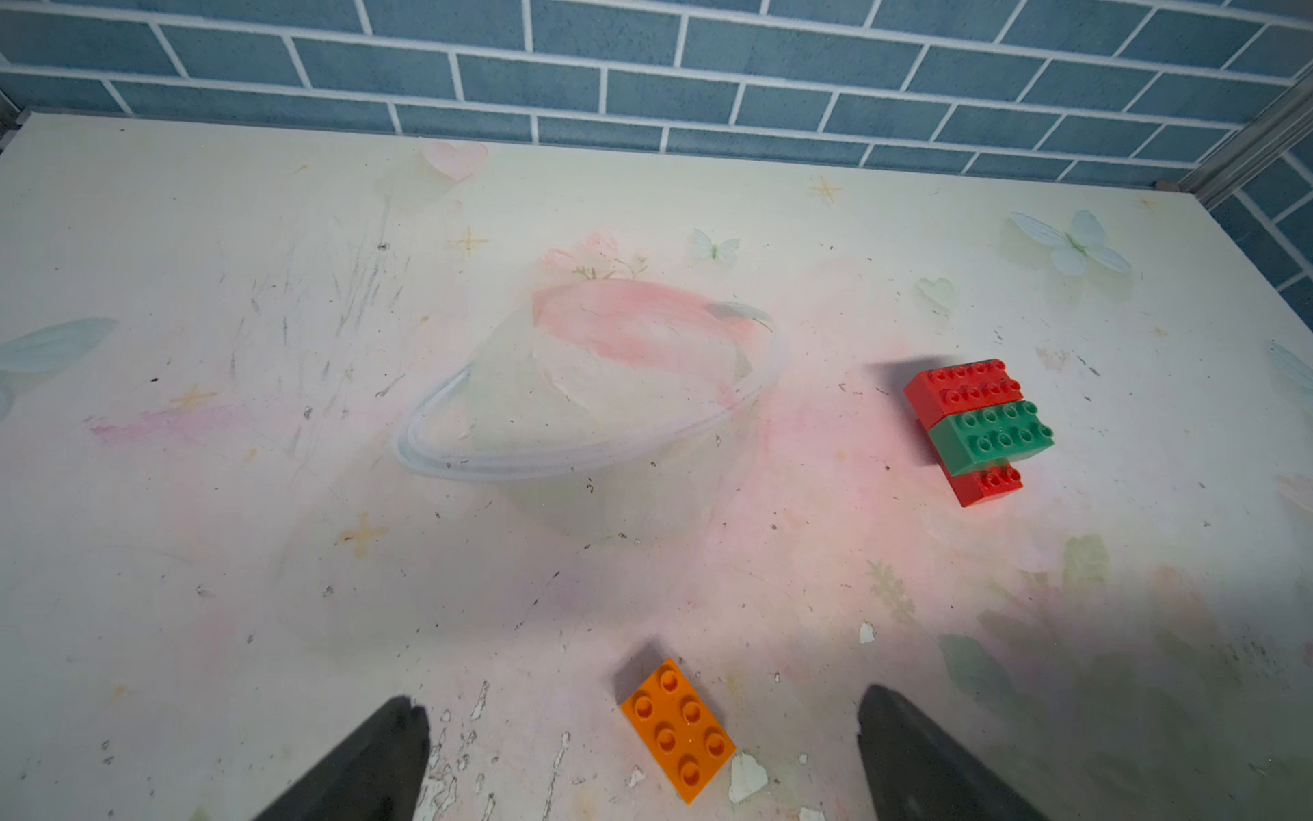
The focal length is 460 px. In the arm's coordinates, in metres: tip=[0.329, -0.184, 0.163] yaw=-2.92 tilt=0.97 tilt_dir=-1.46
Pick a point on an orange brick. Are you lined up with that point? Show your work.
Orange brick: at (679, 729)
Spot straight below the gripper: (594, 702)
Error right in the image ≈ 0.038 m
Error up in the image ≈ -0.011 m
Image right, in the arm's axes = (cos(yaw), sin(yaw)) = (cos(-2.92), sin(-2.92)) = (-0.976, -0.220)
Image up, in the arm's axes = (-sin(yaw), cos(yaw)) = (0.220, -0.976)
Move = error right × image right + error up × image up = 0.038 × (-0.976, -0.220) + (-0.011) × (0.220, -0.976) = (-0.040, 0.002) m
New position = tip + move = (0.329, -0.184) + (-0.040, 0.002) = (0.289, -0.182) m
Length of the move = √((-0.040)² + 0.002²) = 0.040 m
Lined up (within 0.02 m)? 0.040 ≥ 0.02, so no
